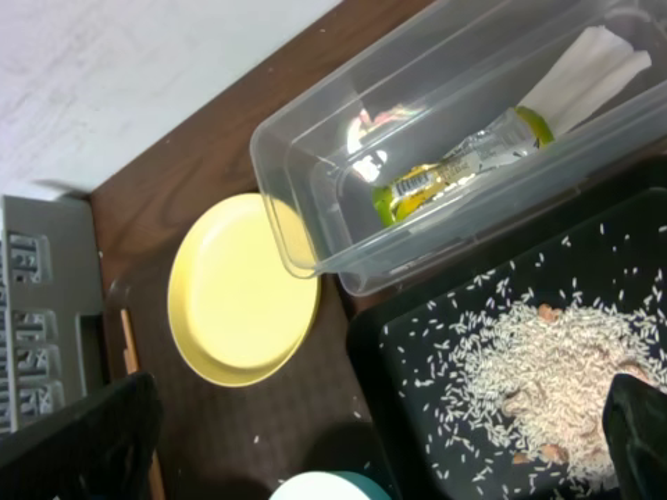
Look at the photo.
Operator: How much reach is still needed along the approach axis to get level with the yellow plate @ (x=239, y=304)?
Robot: 0.313m along the approach axis.
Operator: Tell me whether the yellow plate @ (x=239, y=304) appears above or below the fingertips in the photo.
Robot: In the photo, the yellow plate @ (x=239, y=304) is above the fingertips.
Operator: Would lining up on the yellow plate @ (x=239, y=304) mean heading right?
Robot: No
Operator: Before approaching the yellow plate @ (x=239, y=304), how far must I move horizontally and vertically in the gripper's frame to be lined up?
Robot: The gripper should go 0.139m to the left and 0.167m down.
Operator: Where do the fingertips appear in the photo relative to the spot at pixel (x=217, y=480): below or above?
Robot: The fingertips appear above the spot at pixel (x=217, y=480) in the photo.
